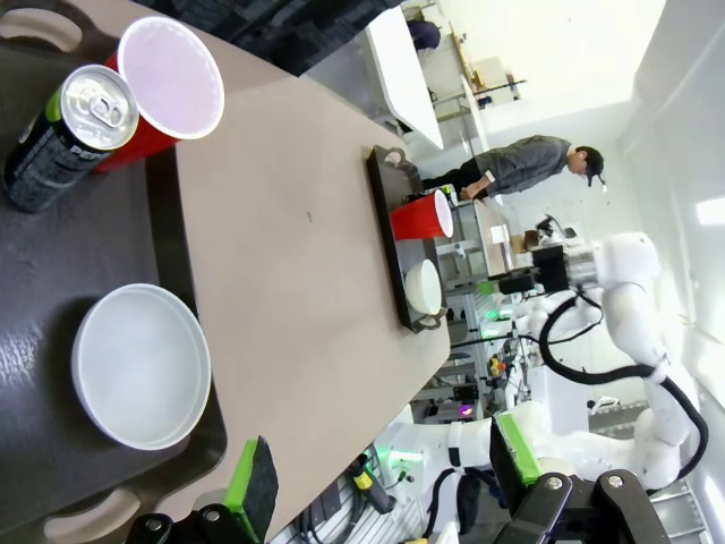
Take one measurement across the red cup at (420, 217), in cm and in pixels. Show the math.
Actual size ≈ 8.3 cm
Edge pixels: (419, 198), (423, 239)
Apparent size = sqrt((423 - 419)^2 + (239 - 198)^2) = 41 px
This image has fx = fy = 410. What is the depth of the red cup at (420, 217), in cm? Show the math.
Depth = focal length * actual size / apparent size = 410 * 8.3 / 41 = 83.0 cm
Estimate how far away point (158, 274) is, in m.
0.336
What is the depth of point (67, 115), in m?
0.172
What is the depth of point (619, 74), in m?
3.063
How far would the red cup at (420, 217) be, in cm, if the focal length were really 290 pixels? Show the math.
Depth = focal length * actual size / apparent size = 290 * 8.3 / 41 = 58.7 cm
